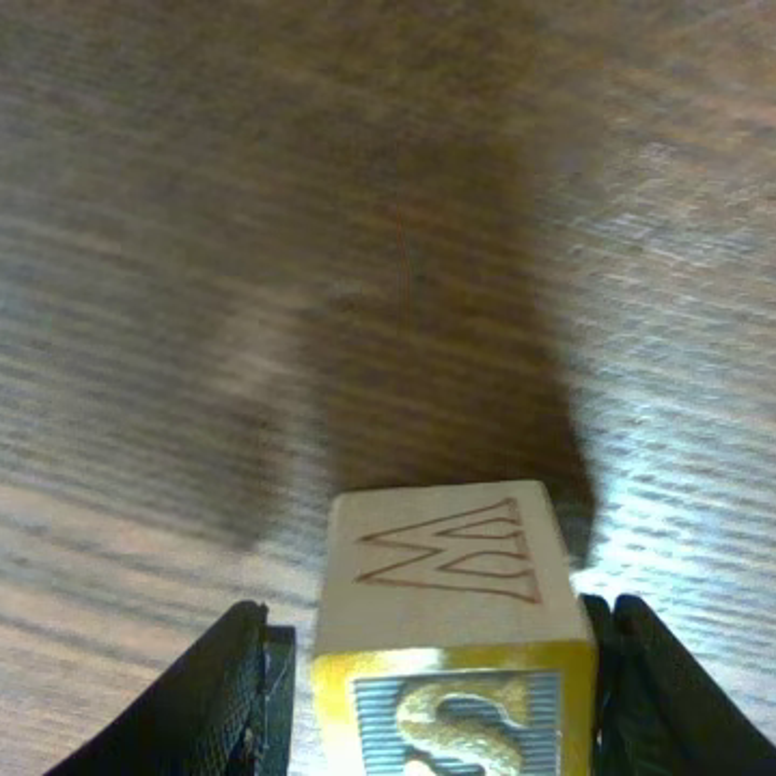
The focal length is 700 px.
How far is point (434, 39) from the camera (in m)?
0.08
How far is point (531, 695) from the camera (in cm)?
7.5
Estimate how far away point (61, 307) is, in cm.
9.1
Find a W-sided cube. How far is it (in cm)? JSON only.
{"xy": [455, 654], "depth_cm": 7.3}
